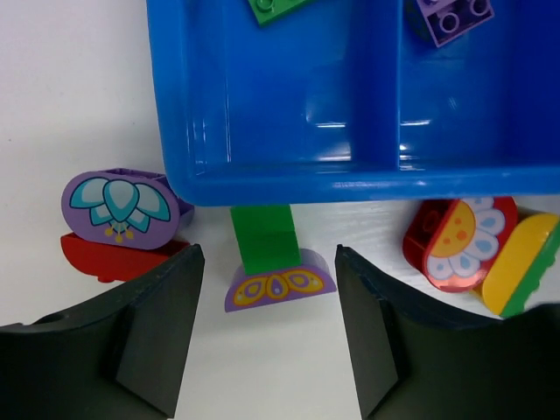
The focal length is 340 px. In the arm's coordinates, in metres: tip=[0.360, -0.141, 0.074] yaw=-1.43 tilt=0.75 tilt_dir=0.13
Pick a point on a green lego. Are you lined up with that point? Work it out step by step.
Green lego: at (265, 231)
Going straight down, the gripper lands at: (269, 237)
Error right in the image ≈ -0.003 m
Error up in the image ≈ 0.003 m
Image right, in the arm's axes = (cos(yaw), sin(yaw)) = (cos(-1.43), sin(-1.43)) = (0.140, -0.990)
Image up, in the arm's axes = (-sin(yaw), cos(yaw)) = (0.990, 0.140)
Move = error right × image right + error up × image up = -0.003 × (0.140, -0.990) + 0.003 × (0.990, 0.140) = (0.003, 0.003) m
New position = tip + move = (0.360, -0.141) + (0.003, 0.003) = (0.363, -0.138) m
Distance to move = √(0.003² + 0.003²) = 0.004 m
Lined up (within 0.02 m)? 0.004 < 0.02, so yes
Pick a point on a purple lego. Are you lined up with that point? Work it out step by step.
Purple lego: at (448, 17)
Going straight down, the gripper lands at: (269, 237)
Error right in the image ≈ 0.091 m
Error up in the image ≈ 0.111 m
Image right, in the arm's axes = (cos(yaw), sin(yaw)) = (cos(-1.43), sin(-1.43)) = (0.140, -0.990)
Image up, in the arm's axes = (-sin(yaw), cos(yaw)) = (0.990, 0.140)
Move = error right × image right + error up × image up = 0.091 × (0.140, -0.990) + 0.111 × (0.990, 0.140) = (0.123, -0.075) m
New position = tip + move = (0.360, -0.141) + (0.123, -0.075) = (0.483, -0.216) m
Distance to move = √(0.123² + (-0.075)²) = 0.144 m
Lined up (within 0.02 m)? 0.144 ≥ 0.02, so no
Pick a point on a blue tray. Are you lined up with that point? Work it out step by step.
Blue tray: at (324, 105)
Going straight down, the gripper lands at: (269, 237)
Error right in the image ≈ 0.031 m
Error up in the image ≈ 0.072 m
Image right, in the arm's axes = (cos(yaw), sin(yaw)) = (cos(-1.43), sin(-1.43)) = (0.140, -0.990)
Image up, in the arm's axes = (-sin(yaw), cos(yaw)) = (0.990, 0.140)
Move = error right × image right + error up × image up = 0.031 × (0.140, -0.990) + 0.072 × (0.990, 0.140) = (0.076, -0.021) m
New position = tip + move = (0.360, -0.141) + (0.076, -0.021) = (0.436, -0.162) m
Distance to move = √(0.076² + (-0.021)²) = 0.079 m
Lined up (within 0.02 m)? 0.079 ≥ 0.02, so no
